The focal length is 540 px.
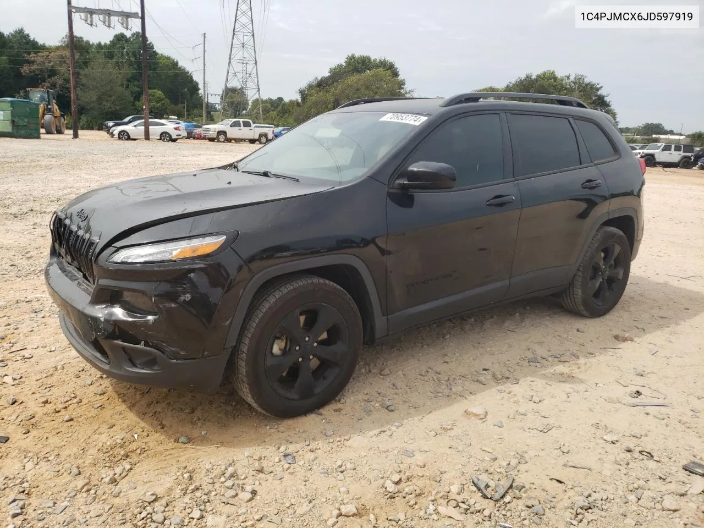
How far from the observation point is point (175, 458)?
2.63 meters

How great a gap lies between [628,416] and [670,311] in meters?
2.30

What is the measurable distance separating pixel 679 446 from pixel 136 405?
2.97m

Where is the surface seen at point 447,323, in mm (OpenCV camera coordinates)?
(784, 483, 4402)

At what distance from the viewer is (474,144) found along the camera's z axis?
3631mm

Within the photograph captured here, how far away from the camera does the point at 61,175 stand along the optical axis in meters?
12.5

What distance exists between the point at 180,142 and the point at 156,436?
33.4 meters

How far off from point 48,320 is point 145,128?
103 feet

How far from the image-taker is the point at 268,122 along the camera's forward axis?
59.0 m

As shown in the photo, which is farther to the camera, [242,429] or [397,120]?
[397,120]

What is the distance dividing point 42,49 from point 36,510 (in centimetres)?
7803

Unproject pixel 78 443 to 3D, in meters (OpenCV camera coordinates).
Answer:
(-1.37, 0.90, 2.71)

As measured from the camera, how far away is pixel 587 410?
10.4ft

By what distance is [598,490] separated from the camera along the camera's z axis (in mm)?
2494

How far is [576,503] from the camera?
7.89 ft

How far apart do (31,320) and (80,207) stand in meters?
1.56

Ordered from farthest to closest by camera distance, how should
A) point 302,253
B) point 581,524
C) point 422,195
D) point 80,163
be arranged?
1. point 80,163
2. point 422,195
3. point 302,253
4. point 581,524

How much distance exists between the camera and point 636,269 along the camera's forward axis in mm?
6422

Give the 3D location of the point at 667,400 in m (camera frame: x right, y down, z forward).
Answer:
(1.95, 0.84, 3.32)

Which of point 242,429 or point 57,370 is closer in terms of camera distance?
point 242,429

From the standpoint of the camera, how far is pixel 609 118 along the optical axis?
4859mm

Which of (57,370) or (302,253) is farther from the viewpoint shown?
(57,370)

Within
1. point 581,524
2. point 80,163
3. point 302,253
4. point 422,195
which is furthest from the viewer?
point 80,163
